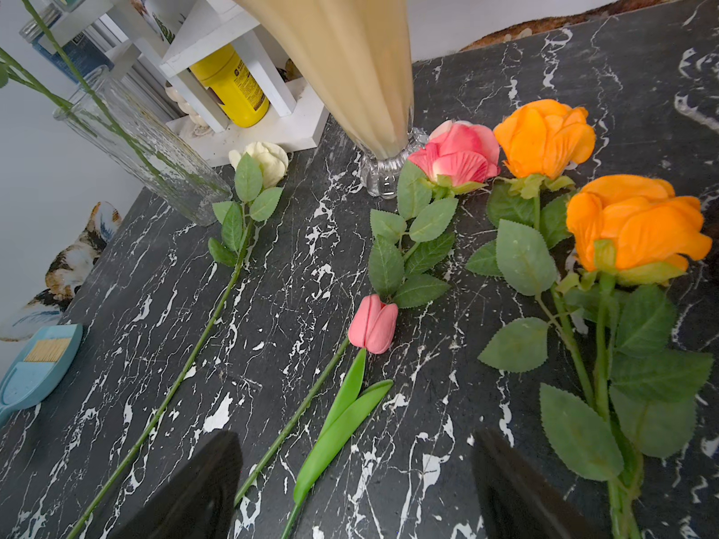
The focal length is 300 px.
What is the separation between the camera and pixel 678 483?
16.8 cm

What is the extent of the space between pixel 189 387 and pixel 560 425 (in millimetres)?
356

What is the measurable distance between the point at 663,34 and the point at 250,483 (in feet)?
1.788

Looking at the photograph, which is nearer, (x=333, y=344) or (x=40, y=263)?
(x=333, y=344)

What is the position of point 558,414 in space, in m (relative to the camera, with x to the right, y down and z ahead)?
(0.116, 0.079, 0.176)

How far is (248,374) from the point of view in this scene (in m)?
0.318

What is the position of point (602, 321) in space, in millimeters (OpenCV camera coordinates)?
(157, 31, 196)

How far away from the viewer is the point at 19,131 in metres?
0.535

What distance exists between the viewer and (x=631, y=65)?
29.3 centimetres

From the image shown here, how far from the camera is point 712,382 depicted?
181 millimetres

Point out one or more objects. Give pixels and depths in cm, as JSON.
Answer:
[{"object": "pink rose", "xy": [456, 152], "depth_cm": 27.3}, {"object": "yellow tub", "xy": [230, 88], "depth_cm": 46.5}, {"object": "pink tulip", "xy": [372, 324], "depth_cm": 24.7}, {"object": "cream rose", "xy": [264, 161], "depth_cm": 41.5}]

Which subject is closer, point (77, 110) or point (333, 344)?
point (333, 344)

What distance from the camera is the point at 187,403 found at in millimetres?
334

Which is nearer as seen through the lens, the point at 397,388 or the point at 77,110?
the point at 397,388

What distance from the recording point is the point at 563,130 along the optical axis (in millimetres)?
239

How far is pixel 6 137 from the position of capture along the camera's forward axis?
523 millimetres

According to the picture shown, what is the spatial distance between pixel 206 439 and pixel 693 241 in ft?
1.346
